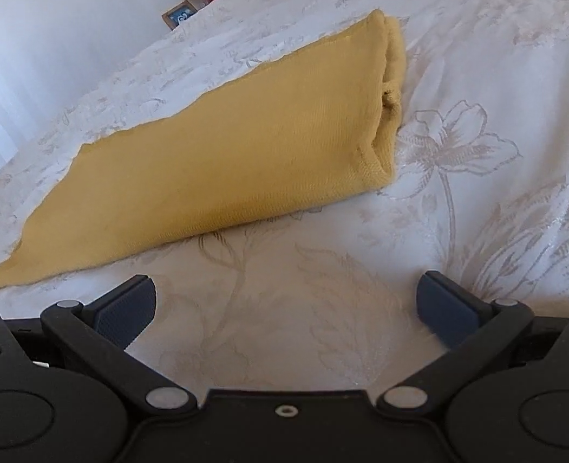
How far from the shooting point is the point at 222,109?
0.329m

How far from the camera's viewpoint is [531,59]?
17.0 centimetres

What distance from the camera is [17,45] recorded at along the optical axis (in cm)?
124.8

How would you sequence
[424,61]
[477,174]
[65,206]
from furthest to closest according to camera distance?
[65,206]
[424,61]
[477,174]

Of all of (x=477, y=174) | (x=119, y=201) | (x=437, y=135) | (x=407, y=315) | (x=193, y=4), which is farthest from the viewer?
(x=193, y=4)

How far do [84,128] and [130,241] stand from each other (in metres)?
0.568

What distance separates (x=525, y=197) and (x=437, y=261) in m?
0.038

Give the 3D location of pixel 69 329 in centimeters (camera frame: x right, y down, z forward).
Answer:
(-4.7, 2.2, 7.8)

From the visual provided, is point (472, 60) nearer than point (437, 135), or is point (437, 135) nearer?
point (437, 135)

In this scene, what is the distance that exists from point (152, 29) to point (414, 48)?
5.658ft

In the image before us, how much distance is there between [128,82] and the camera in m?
0.808

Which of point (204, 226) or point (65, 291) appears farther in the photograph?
point (65, 291)

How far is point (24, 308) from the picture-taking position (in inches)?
10.11

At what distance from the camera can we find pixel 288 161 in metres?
0.208

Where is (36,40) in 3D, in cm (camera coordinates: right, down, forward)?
(-103.1, -75.4, 129.6)

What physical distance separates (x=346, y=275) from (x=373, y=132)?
0.081 meters

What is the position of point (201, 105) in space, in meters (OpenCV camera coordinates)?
(-0.081, -0.121, 0.374)

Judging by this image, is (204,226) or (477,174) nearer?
(477,174)

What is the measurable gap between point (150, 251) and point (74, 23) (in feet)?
5.496

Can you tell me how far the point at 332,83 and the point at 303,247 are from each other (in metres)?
0.145

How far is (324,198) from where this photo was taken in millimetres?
171

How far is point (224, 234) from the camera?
0.196 meters

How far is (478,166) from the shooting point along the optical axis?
144 mm
